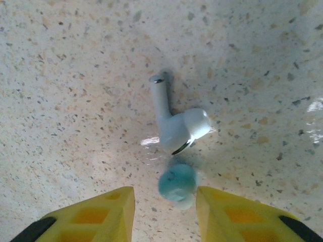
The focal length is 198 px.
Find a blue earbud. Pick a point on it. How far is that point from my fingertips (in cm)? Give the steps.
Where the fingertips would meet: pixel (165, 196), depth: about 9.3 cm
Blue earbud: pixel (176, 183), depth: about 9.3 cm
Ahead = object depth - fingertip depth = 9.3 - 9.3 = 0.0 cm
Right of the fingertips: about 0.5 cm
Down from the fingertips: about -0.6 cm
Straight-line distance = sqrt(ahead^2 + right^2 + down^2) = sqrt(0.0^2 + 0.5^2 + (-0.6)^2) = 0.8 cm
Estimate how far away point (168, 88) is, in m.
0.08
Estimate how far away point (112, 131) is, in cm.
10.7
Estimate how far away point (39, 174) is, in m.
0.16
